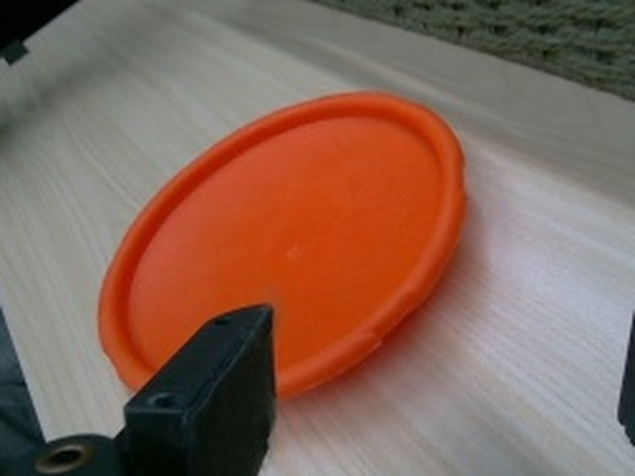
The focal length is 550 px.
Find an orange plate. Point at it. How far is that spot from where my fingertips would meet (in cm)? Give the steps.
Where the fingertips would meet: at (438, 331), depth ≈ 11.2 cm
Orange plate: at (303, 222), depth ≈ 22.2 cm
Ahead = object depth - fingertip depth = 22.2 - 11.2 = 11.0 cm
Right of the fingertips ≈ -4.6 cm
Down from the fingertips ≈ -3.7 cm
Straight-line distance = sqrt(ahead^2 + right^2 + down^2) = sqrt(11.0^2 + (-4.6)^2 + (-3.7)^2) = 12.5 cm
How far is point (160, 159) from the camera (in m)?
0.305
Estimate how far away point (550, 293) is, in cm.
17.3
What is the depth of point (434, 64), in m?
0.263
